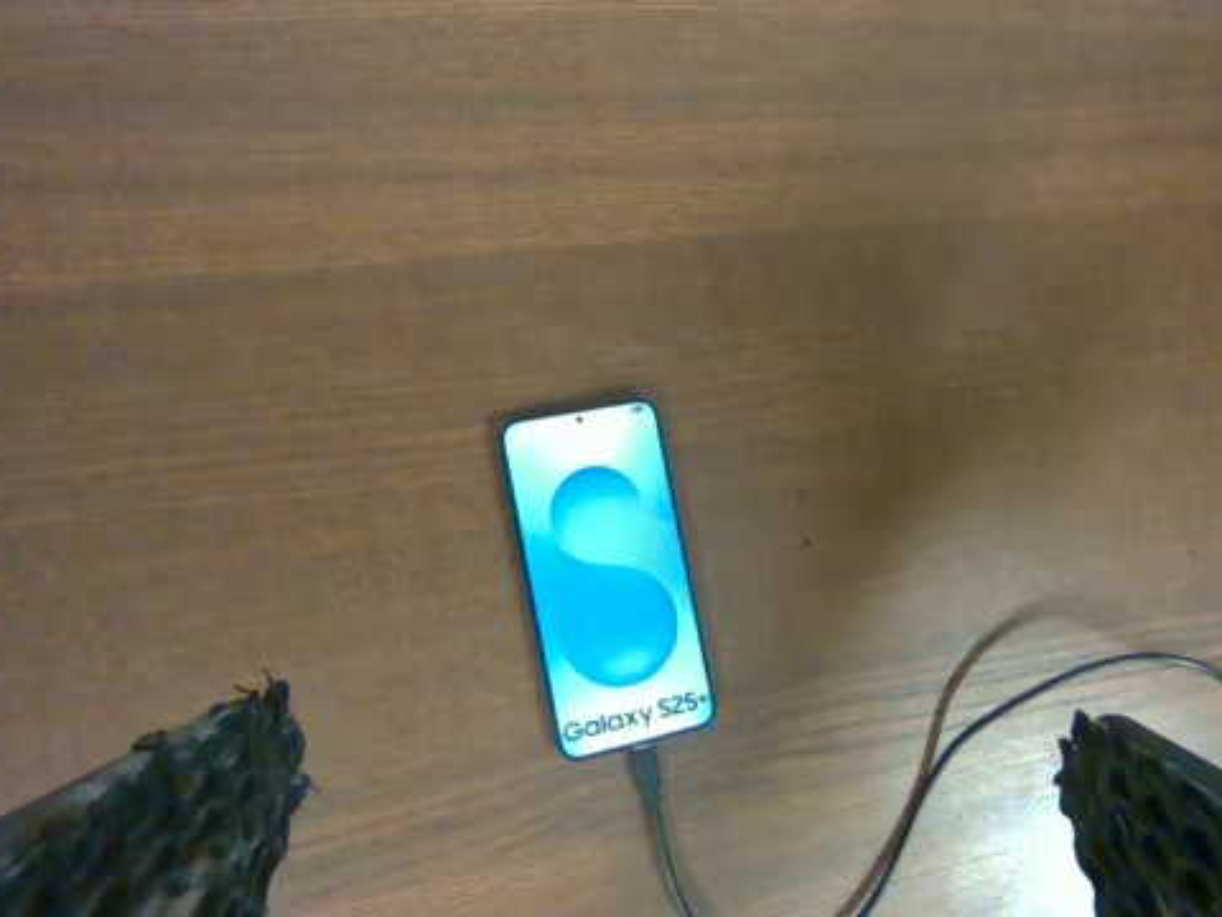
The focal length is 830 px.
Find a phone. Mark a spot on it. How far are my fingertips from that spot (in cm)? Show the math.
Where the fingertips would meet: pixel (691, 753), depth ≈ 9.5 cm
Phone: pixel (586, 467), depth ≈ 38.5 cm
Forward = object depth - fingertip depth = 38.5 - 9.5 = 29.0 cm
Right of the fingertips ≈ -5.1 cm
Down from the fingertips ≈ -3.0 cm
Distance = √(forward² + right² + down²) = √(29.0² + (-5.1)² + (-3.0)²) = 29.6 cm
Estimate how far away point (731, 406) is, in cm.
41.6
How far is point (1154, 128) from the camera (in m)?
0.50
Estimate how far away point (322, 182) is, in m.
0.38
